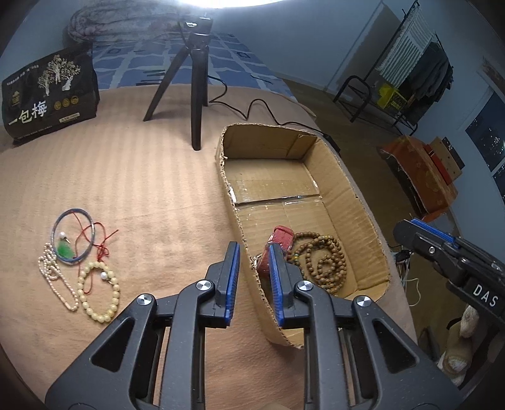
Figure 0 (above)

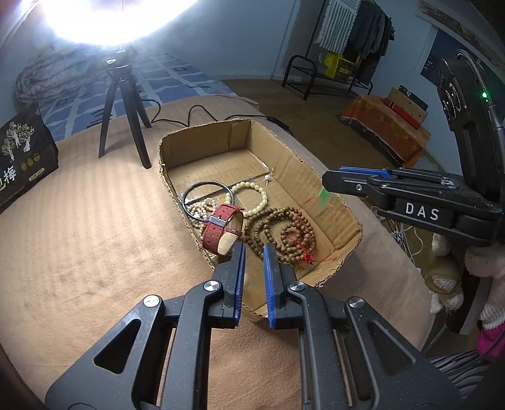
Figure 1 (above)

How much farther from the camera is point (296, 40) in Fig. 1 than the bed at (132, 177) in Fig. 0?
51.3 inches
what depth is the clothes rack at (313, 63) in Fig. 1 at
51.9 inches
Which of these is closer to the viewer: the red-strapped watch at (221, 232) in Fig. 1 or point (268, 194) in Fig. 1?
The red-strapped watch at (221, 232) in Fig. 1
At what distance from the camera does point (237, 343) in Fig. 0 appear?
6.3 inches
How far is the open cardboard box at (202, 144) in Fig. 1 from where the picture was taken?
11.7 inches
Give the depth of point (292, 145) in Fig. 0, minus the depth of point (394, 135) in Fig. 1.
-31.7 inches
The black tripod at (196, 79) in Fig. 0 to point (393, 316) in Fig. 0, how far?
19.8 inches
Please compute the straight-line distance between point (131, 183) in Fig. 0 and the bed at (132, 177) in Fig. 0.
0.4 inches
